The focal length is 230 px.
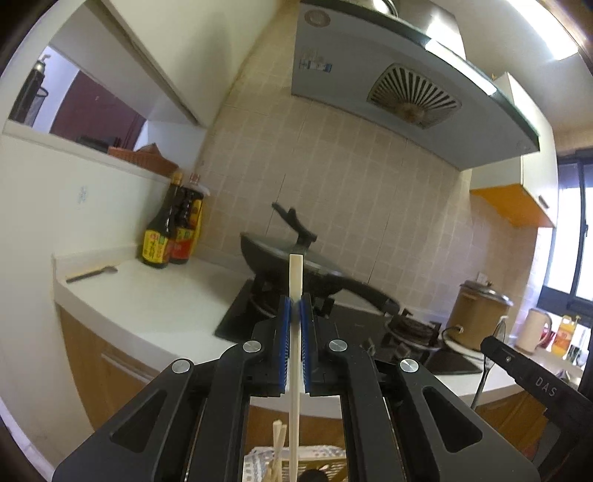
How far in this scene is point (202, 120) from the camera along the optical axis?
70.4 centimetres

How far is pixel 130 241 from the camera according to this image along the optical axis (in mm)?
524

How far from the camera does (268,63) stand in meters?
0.778

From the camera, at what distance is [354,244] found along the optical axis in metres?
0.874

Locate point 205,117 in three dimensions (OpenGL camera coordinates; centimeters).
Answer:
(-34.4, 48.4, -71.4)

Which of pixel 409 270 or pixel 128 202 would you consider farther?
pixel 409 270

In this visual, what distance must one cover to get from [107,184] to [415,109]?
929 mm

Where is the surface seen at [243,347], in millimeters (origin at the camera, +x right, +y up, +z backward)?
(-19, -38, -77)

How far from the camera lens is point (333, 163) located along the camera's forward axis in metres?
0.840

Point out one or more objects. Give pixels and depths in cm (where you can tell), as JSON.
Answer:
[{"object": "pale chopstick", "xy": [295, 274], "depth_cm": 13.0}, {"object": "small utensil", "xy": [92, 273]}]

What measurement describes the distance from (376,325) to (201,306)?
1.712 ft

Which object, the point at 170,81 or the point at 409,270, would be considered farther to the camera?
the point at 409,270

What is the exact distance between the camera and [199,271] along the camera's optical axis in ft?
2.198

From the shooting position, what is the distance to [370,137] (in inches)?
32.94

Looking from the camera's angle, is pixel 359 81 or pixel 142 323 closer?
pixel 142 323

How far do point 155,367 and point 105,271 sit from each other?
282 millimetres

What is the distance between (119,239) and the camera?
467 millimetres

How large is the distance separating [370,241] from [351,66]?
0.662m
